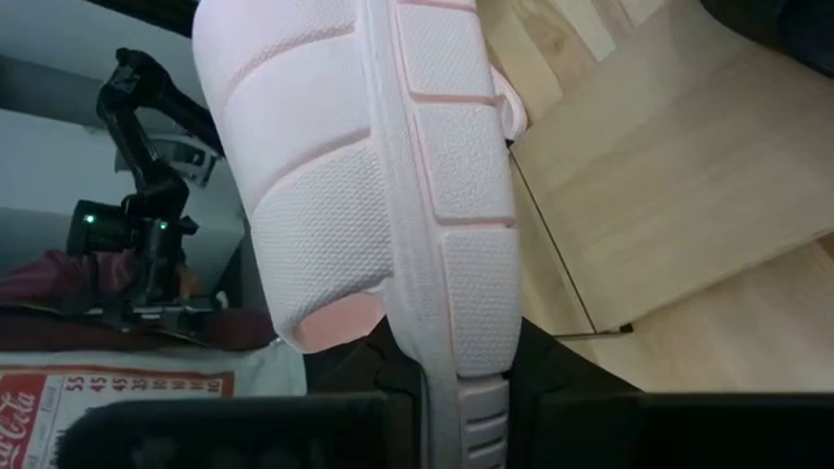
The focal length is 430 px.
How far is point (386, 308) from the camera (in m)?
0.079
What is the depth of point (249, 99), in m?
0.090
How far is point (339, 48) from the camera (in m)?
0.085
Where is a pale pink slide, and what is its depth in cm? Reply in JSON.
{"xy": [348, 86], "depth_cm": 8.3}
